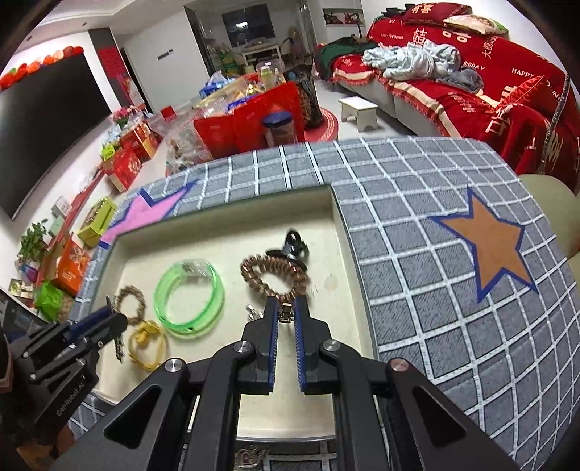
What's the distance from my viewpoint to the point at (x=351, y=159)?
The depth is 28.9 cm.
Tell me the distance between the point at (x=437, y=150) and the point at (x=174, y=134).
It comes to 74.0 cm.
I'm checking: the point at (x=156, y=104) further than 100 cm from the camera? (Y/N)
Y
